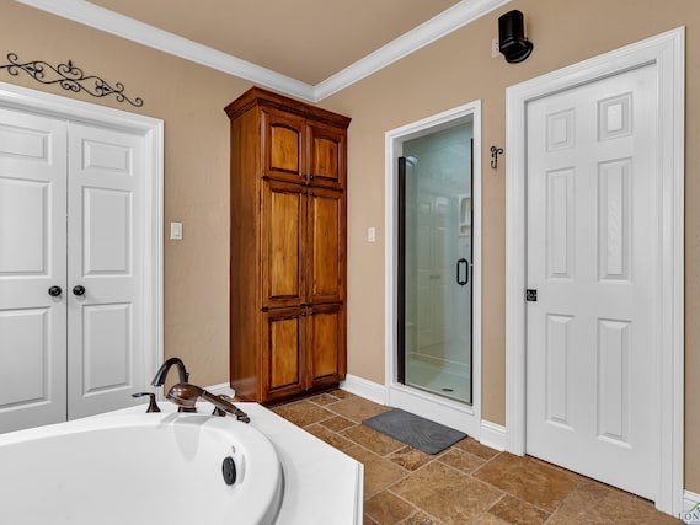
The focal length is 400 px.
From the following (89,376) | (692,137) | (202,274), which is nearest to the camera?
(692,137)

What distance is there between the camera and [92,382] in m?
2.66

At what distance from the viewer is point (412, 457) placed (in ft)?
7.49

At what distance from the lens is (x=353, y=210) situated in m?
3.45

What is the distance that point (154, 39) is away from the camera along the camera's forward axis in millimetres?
2832

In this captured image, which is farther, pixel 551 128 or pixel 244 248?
pixel 244 248

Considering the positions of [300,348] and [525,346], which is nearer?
[525,346]

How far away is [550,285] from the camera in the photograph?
225 centimetres

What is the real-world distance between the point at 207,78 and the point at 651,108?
294cm

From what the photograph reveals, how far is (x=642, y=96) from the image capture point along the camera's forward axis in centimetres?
192

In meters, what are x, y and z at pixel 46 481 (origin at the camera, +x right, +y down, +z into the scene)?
(-1.03, 0.74, 1.32)

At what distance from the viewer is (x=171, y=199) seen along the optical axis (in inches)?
116

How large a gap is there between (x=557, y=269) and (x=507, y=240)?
0.32 meters

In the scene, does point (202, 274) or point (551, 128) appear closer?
point (551, 128)

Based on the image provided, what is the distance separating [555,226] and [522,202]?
228 millimetres

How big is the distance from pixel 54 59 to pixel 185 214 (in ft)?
4.02

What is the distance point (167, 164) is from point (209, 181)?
34cm

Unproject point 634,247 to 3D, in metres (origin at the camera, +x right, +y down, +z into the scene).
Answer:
(1.38, -0.07, 1.96)

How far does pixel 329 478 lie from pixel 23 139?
2703mm

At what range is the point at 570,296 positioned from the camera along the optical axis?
218 cm

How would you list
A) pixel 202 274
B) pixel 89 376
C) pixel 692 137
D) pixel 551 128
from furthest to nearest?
1. pixel 202 274
2. pixel 89 376
3. pixel 551 128
4. pixel 692 137

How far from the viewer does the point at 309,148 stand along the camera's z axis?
3.21 metres

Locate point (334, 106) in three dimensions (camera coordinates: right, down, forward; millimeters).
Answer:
(-149, -1439, 3644)
